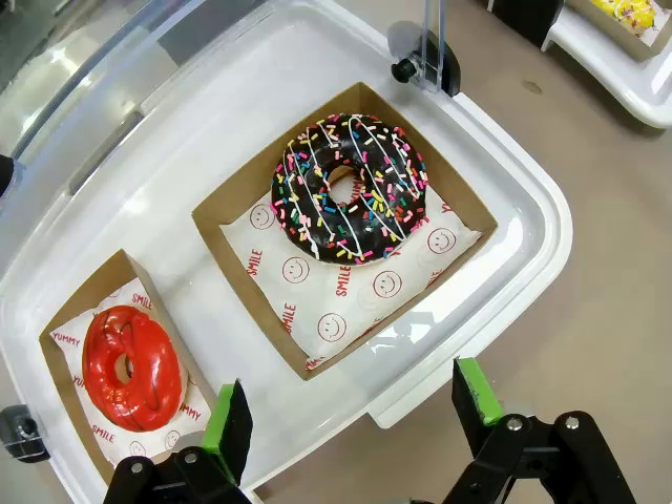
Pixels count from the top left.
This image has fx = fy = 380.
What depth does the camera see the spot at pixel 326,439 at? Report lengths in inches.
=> Around 8 inches.
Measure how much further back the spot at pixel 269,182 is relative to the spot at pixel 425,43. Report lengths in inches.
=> I'd say 3 inches.
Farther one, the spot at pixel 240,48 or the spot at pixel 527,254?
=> the spot at pixel 240,48
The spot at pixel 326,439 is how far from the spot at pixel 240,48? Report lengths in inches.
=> About 12 inches.
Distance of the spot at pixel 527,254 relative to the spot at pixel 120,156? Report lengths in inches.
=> Roughly 13 inches in a straight line.
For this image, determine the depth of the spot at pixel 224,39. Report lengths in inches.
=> Close to 11 inches.
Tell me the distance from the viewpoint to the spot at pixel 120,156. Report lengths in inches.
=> 11 inches.
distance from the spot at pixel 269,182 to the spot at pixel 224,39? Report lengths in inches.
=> Approximately 6 inches.
